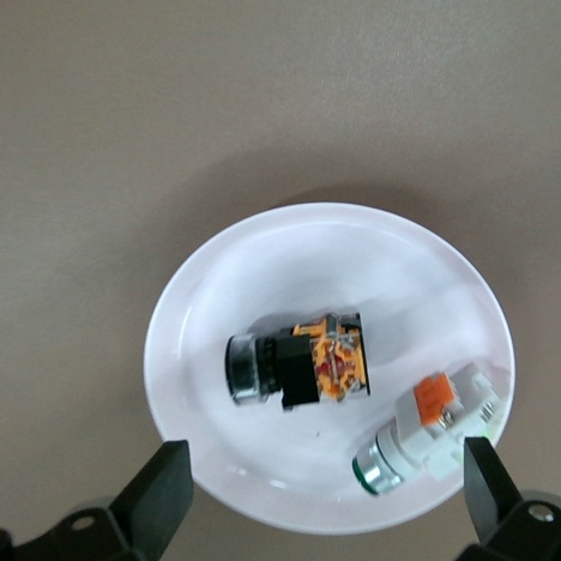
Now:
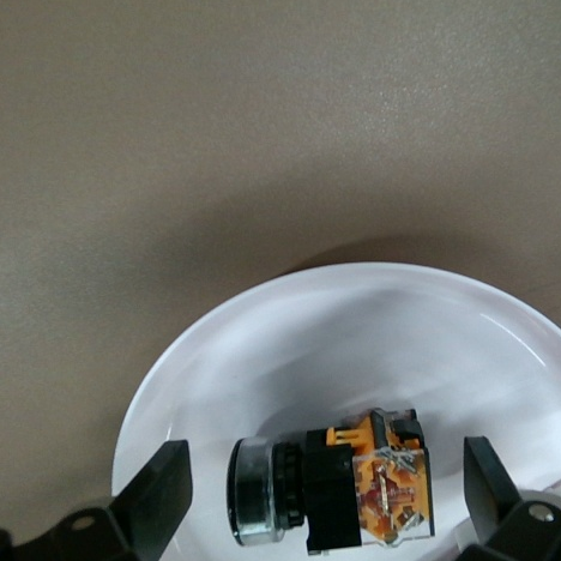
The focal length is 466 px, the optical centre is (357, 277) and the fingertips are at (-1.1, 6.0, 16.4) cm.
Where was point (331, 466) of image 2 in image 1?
[295, 347]
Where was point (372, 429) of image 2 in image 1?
[326, 324]
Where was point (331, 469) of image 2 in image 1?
[296, 348]
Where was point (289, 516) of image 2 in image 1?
[269, 383]
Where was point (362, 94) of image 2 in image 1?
[309, 82]
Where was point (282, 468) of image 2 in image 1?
[262, 352]
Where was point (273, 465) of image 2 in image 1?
[256, 351]
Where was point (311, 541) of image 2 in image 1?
[285, 399]
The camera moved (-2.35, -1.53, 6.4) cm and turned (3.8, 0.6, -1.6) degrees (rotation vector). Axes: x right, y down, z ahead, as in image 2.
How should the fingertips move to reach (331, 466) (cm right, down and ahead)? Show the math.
In image 1: (295, 347)
Lens distortion: small
Corrected for the turn = (295, 347) rotated by (-3.8, -0.6, 1.6) degrees = (287, 377)
Disparity in y = 377 - 466 = -89 px
Pixels from centre = 377 - 277 = 100 px
Depth = (focal length · move down - pixels from centre · move ahead) / disparity = (466 · (-1.53) - 100 · 6.4) / (-89) = (-712.98 - 640) / (-89) = -1352.98 / (-89) = 15.2 cm
Right of the camera = (x - centre x) · depth / focal length = (331 - 357) · 15.2 / 466 = -0.8 cm
Down from the camera = (y - centre y) · depth / focal length = (466 - 277) · 15.2 / 466 = 6.2 cm
Offset = (right, down, depth) - fingertips = (-0.8, 6.2, 15.2) - (-1.1, 6.0, 16.4) = (0.3, 0.2, -1.2) cm
If I closed now, would that point be between the fingertips? yes
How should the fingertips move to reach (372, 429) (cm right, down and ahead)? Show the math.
In image 1: (326, 324)
Lens distortion: small
Corrected for the turn = (326, 324) rotated by (-3.8, -0.6, 1.6) degrees = (319, 355)
Disparity in y = 355 - 429 = -74 px
Pixels from centre = 355 - 277 = 78 px
Depth = (focal length · move down - pixels from centre · move ahead) / disparity = (466 · (-1.53) - 78 · 6.4) / (-74) = (-712.98 - 499.2) / (-74) = -1212.18 / (-74) = 16.4 cm
Right of the camera = (x - centre x) · depth / focal length = (372 - 357) · 16.4 / 466 = 0.5 cm
Down from the camera = (y - centre y) · depth / focal length = (429 - 277) · 16.4 / 466 = 5.3 cm
Offset = (right, down, depth) - fingertips = (0.5, 5.3, 16.4) - (-1.1, 6.0, 16.4) = (1.6, -0.7, 0.0) cm
If I closed now, would that point be between the fingertips? yes
